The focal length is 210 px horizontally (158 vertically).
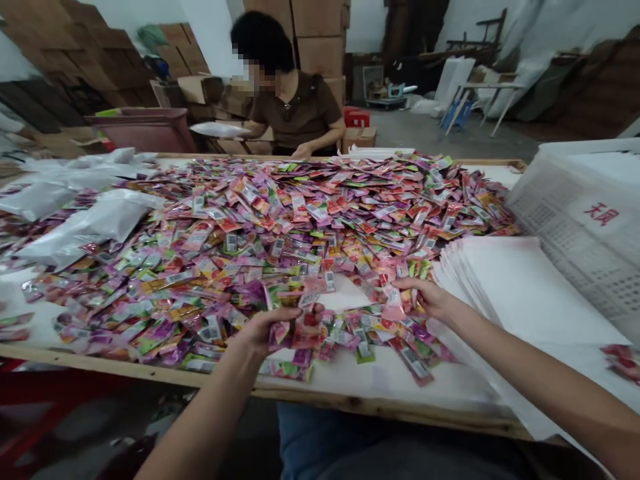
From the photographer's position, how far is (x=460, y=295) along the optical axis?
43.0cm

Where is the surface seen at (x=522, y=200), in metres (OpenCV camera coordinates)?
(0.538, -0.138, 0.519)

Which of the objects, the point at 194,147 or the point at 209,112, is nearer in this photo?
the point at 194,147

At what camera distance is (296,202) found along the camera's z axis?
1.620ft

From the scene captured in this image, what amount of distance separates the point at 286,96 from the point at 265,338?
128.7 centimetres

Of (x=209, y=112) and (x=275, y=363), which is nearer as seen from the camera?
(x=275, y=363)

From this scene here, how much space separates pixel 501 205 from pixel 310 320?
653 millimetres

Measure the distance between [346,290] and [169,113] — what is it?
78.60 inches

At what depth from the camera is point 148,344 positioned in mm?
422

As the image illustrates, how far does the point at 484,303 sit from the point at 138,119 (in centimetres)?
231.8

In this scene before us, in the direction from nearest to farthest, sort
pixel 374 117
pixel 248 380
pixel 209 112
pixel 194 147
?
1. pixel 248 380
2. pixel 194 147
3. pixel 209 112
4. pixel 374 117

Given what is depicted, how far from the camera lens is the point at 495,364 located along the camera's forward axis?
0.255 m

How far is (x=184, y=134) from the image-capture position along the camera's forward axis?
171.6 centimetres

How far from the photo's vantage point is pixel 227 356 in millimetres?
274

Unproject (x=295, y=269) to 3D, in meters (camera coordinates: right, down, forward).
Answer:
(-0.059, 0.097, 0.517)

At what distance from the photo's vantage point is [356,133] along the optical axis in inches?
98.67

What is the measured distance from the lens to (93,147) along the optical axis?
5.211 ft

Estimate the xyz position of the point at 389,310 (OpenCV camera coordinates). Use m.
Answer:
(0.102, 0.136, 0.295)

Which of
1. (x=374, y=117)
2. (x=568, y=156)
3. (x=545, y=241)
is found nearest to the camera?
(x=568, y=156)

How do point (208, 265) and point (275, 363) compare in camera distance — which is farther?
point (208, 265)

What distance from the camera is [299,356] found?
0.402 meters

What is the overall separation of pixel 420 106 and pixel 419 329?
18.652 feet

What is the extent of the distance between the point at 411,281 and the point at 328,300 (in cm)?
24.5
